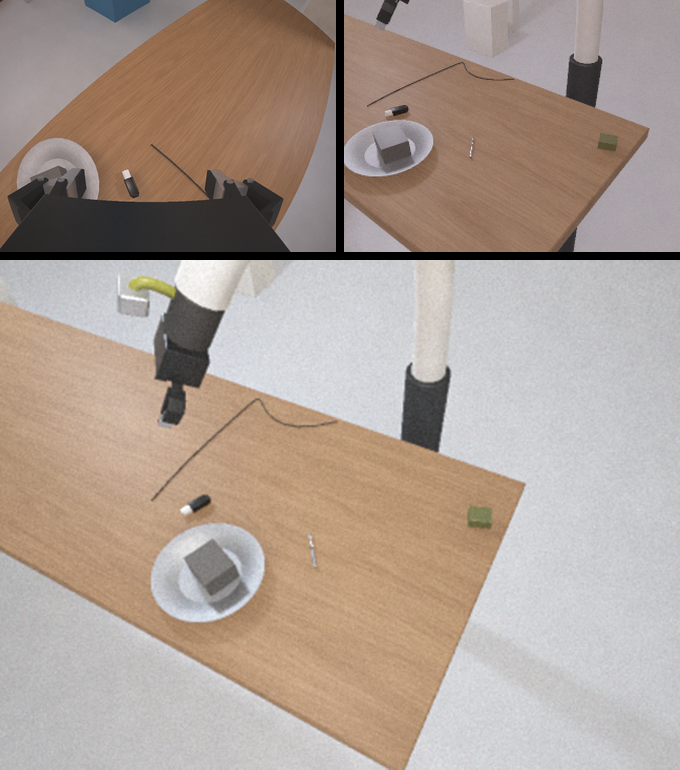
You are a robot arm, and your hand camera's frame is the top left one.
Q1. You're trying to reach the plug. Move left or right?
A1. Left.

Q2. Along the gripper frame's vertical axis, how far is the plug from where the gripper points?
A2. 10.1 centimeters down.

